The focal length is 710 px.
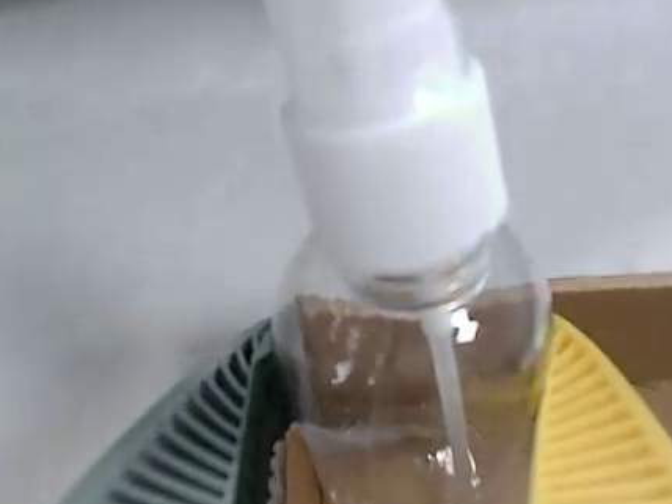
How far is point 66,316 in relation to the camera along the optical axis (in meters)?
0.228

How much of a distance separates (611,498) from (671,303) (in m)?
0.100

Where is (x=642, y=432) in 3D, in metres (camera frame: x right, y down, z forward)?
(0.042, 0.025, 0.096)

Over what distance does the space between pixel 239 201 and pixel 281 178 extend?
0.060ft

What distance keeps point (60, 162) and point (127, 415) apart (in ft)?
0.346

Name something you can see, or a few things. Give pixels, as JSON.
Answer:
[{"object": "clear bottle", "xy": [415, 456]}]

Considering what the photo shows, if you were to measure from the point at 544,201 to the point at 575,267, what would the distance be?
0.030m

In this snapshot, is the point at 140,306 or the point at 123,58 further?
the point at 123,58

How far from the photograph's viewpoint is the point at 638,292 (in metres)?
0.169

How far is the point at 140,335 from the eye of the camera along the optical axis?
0.223 metres

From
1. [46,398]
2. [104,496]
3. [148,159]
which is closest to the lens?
[104,496]

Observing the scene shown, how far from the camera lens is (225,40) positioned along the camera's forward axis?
0.973 ft

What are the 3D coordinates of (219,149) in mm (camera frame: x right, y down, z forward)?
(-44, -38, 267)

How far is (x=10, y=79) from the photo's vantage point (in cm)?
28.6

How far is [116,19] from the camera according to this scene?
30.4 centimetres

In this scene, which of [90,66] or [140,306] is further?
[90,66]

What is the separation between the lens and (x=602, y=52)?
0.302 metres

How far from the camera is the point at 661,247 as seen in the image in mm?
238
